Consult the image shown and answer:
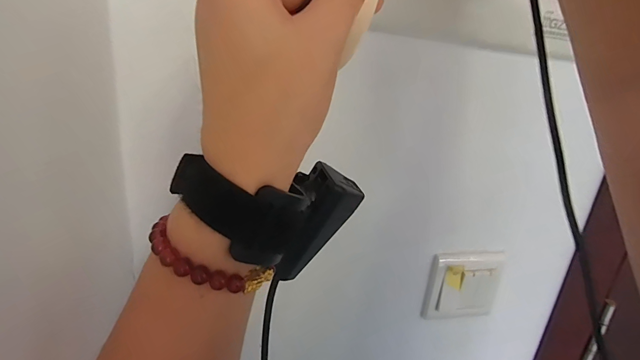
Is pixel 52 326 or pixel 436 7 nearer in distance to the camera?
pixel 52 326

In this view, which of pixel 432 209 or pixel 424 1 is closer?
pixel 424 1

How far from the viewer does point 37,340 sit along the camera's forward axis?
18.4cm

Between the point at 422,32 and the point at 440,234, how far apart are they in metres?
0.22

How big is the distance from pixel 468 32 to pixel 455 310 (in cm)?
28.8

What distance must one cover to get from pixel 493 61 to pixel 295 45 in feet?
0.76

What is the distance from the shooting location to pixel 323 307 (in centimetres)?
39.1

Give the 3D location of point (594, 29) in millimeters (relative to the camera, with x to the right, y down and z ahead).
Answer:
(133, -73, 162)

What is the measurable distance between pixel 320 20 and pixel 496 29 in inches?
8.11

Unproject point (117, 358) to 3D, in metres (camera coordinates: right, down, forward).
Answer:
(-0.094, 0.083, 0.169)

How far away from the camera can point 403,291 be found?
0.40 metres

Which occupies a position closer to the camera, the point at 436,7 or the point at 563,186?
the point at 563,186

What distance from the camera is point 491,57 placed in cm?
29.1

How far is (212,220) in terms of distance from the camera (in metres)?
0.14

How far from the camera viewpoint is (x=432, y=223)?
0.38 m

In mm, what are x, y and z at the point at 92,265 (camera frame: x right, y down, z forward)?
(-142, 53, 227)

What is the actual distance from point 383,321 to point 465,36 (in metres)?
0.31

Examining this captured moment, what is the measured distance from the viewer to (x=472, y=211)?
1.211ft

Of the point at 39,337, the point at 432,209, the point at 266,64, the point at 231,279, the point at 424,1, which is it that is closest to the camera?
the point at 266,64

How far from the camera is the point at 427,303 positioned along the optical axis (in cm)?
37.5

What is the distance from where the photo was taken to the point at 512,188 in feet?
1.14

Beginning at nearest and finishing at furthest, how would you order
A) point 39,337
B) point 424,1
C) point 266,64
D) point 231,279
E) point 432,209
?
1. point 266,64
2. point 231,279
3. point 39,337
4. point 424,1
5. point 432,209
